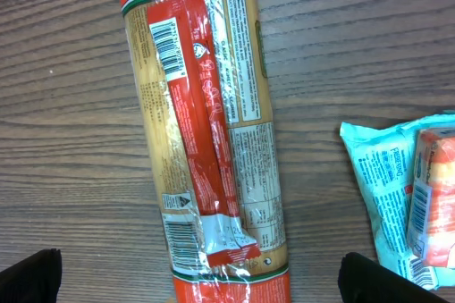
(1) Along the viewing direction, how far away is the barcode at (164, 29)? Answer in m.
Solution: Its depth is about 0.161 m.
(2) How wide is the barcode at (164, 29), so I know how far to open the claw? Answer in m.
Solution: 0.014 m
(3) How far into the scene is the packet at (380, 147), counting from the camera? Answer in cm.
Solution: 17.1 cm, roughly.
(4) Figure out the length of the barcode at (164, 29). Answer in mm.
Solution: Roughly 32 mm.
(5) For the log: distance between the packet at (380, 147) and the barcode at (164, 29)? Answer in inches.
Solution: About 5.6 in.
